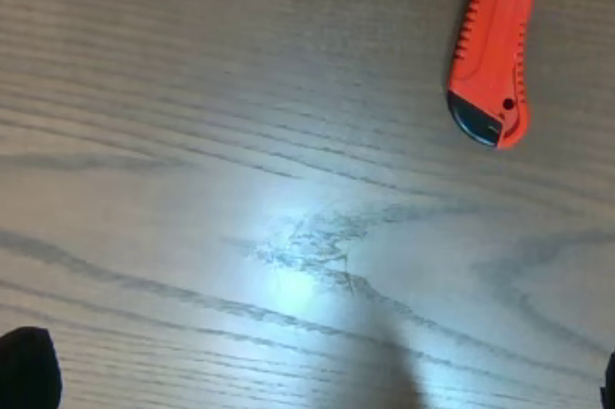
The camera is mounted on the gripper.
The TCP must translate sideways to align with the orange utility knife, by 70 mm right.
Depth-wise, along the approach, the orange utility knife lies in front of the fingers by 171 mm.
